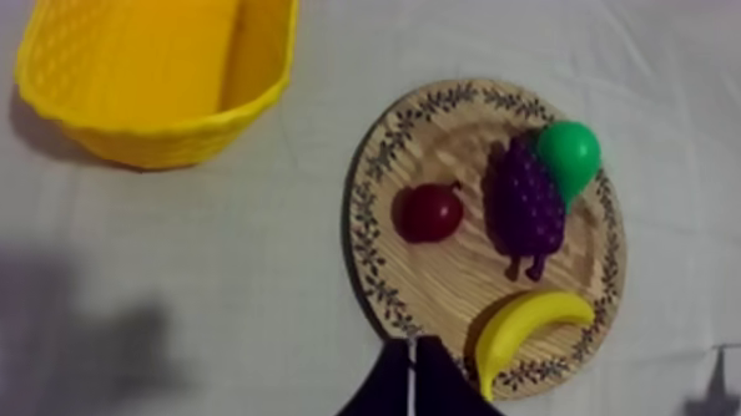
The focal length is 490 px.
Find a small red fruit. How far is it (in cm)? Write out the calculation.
Location: (428, 212)
Edges: (398, 212), (463, 212)
Size in pixels = 463 − 398 = 65 px
Physical size ≈ 5.5 cm
Distance = focal length × physical size ÷ size in pixels = 490 × 5.5 ÷ 65 = 41.5 cm
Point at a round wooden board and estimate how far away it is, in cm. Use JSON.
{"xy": [450, 293], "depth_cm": 43.6}
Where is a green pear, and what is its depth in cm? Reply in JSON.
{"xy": [565, 151], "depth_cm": 44.4}
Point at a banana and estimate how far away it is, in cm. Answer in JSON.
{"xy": [504, 329], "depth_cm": 40.9}
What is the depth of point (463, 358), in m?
0.421
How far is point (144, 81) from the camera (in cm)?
35.8
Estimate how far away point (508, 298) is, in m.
0.459
